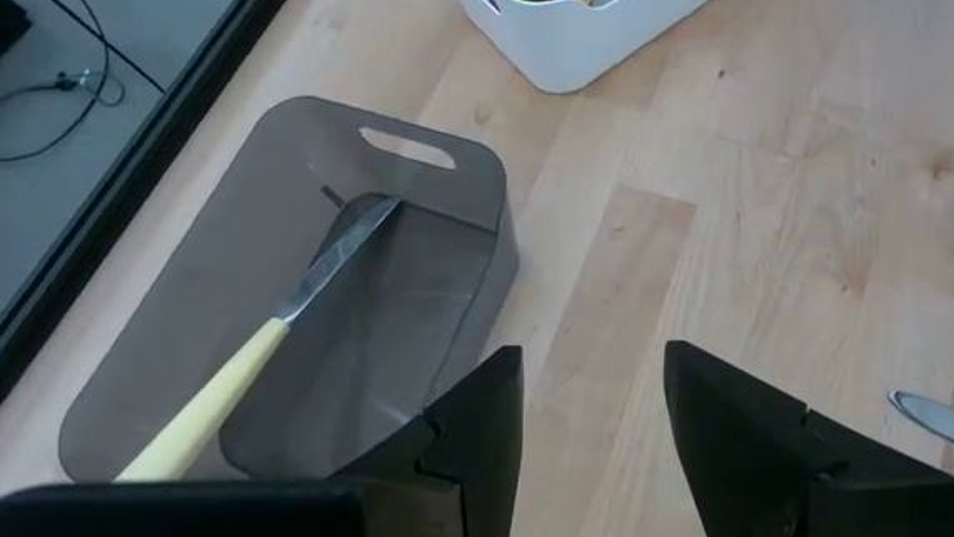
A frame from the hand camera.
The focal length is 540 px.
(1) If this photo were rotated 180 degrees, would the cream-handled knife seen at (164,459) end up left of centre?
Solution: no
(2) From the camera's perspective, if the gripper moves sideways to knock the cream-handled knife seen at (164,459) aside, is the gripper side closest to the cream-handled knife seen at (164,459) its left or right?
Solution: left
